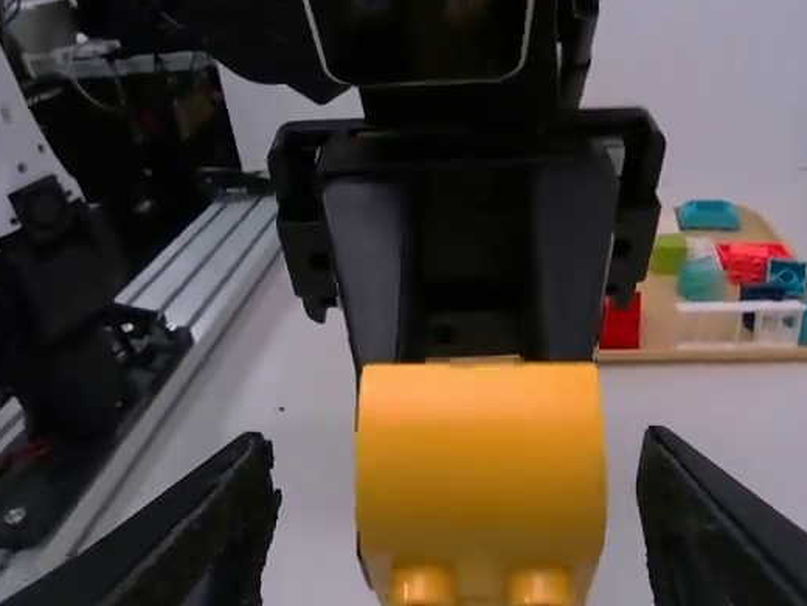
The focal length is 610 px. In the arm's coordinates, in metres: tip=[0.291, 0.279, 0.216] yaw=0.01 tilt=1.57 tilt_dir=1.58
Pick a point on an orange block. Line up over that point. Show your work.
Orange block: pixel (483, 437)
Spot straight below the gripper: (456, 463)
Gap right in the picture ≈ 0.004 m
Gap up in the picture ≈ -0.012 m, ignoring height (the point only appears above the landing spot because of the viewpoint)
Picture right, in the arm's axes = (cos(yaw), sin(yaw)) = (cos(0.01), sin(0.01)) = (1.000, 0.010)
Picture up, in the arm's axes = (-sin(yaw), cos(yaw)) = (-0.010, 1.000)
Move = gap right * picture right + gap up * picture up = 0.004 * (1.000, 0.010) + (-0.012) * (-0.010, 1.000) = (0.004, -0.012) m
Goal = tip + move = (0.291, 0.279) + (0.004, -0.012) = (0.295, 0.267) m
Distance to move = sqrt(0.004^2 + (-0.012)^2) = 0.013 m
Already lined up (within 0.02 m)? 0.013 < 0.02, so yes
